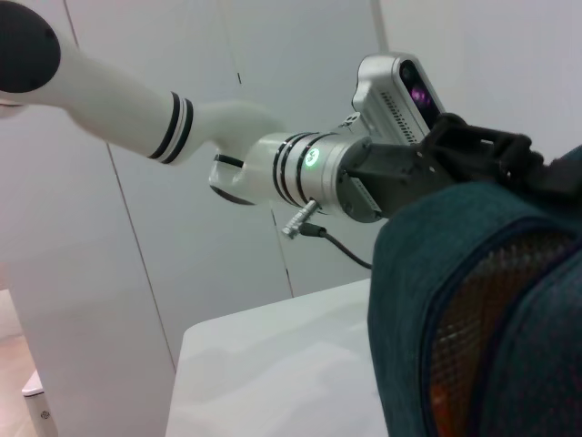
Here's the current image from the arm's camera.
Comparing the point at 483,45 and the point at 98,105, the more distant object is the point at 483,45.
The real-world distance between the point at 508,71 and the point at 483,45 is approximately 3.0 inches.
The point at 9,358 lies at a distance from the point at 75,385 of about 61.6 inches.
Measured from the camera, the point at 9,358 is 113.0 inches away.
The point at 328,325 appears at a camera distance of 24.8 inches.
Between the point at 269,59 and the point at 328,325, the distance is 36.0 inches.
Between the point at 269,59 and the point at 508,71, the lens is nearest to the point at 508,71.
